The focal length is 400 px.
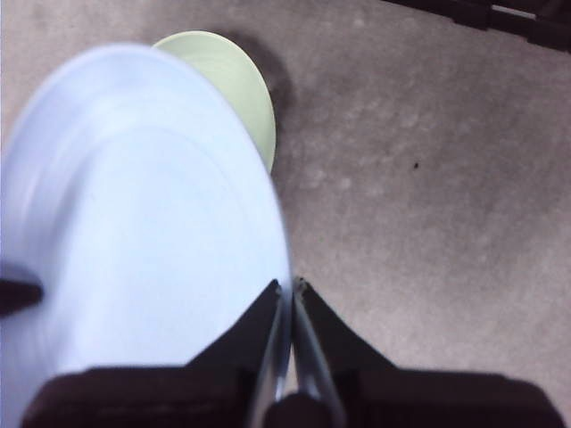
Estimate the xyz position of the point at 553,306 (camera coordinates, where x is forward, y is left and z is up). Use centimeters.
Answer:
(26.1, -16.8, -6.1)

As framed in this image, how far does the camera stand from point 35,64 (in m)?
0.51

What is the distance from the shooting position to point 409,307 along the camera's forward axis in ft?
0.99

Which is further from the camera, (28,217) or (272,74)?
(272,74)

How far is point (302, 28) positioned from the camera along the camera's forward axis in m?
0.34

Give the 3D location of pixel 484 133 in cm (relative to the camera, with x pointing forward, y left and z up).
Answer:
(27.8, -13.2, 5.5)

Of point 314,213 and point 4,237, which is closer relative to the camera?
point 4,237

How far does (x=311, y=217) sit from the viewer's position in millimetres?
337

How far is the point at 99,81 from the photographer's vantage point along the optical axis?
0.570 ft

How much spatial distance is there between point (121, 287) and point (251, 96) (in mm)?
210

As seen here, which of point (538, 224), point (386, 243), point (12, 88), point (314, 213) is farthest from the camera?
point (12, 88)

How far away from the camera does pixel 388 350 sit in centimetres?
30.8

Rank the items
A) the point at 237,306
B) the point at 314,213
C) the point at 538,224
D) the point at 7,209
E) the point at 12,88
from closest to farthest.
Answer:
the point at 237,306
the point at 7,209
the point at 538,224
the point at 314,213
the point at 12,88

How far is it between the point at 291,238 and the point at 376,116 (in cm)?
12.2

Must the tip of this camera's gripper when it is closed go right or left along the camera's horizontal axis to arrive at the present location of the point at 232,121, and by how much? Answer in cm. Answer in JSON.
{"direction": "left", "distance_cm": 2.4}

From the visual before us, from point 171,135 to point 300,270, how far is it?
0.20 meters

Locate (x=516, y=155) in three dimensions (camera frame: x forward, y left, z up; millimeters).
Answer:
(270, -149, 38)

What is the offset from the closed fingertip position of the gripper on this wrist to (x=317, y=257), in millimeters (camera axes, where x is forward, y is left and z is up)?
(201, -21, -11)

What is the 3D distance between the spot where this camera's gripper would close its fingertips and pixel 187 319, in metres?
0.07

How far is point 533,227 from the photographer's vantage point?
0.872ft

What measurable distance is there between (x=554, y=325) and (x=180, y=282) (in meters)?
0.24

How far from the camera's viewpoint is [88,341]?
19.6cm

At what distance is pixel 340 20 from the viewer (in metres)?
0.33

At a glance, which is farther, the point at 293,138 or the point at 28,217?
the point at 293,138

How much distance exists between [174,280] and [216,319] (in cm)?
2.7

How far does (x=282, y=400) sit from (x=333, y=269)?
0.842 feet

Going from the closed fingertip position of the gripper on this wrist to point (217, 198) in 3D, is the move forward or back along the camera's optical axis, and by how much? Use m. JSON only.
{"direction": "forward", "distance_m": 0.034}
